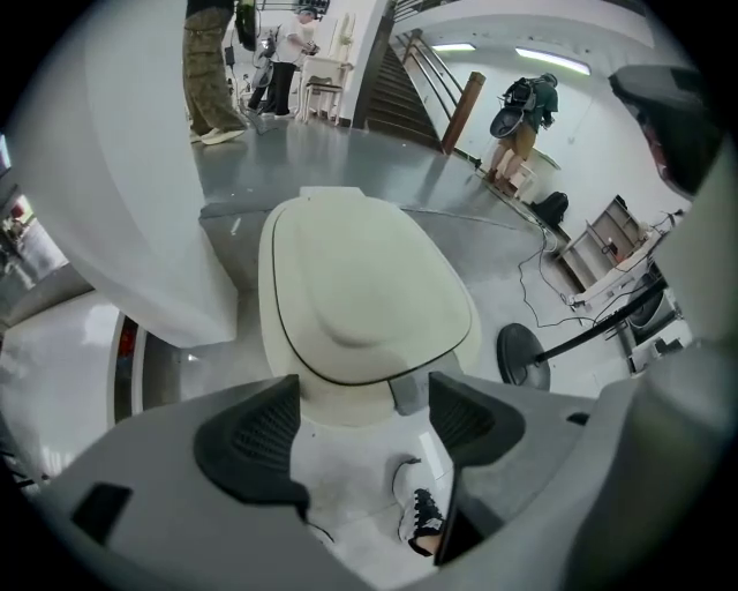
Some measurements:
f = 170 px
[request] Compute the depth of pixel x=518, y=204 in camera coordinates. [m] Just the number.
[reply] 1.429
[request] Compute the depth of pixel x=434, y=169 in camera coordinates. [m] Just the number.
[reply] 1.041
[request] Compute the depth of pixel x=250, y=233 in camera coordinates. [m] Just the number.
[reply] 0.365
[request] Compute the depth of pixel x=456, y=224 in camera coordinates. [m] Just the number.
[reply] 0.611
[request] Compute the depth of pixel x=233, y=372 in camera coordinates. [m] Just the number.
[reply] 0.383
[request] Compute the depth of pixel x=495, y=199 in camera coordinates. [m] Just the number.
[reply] 1.100
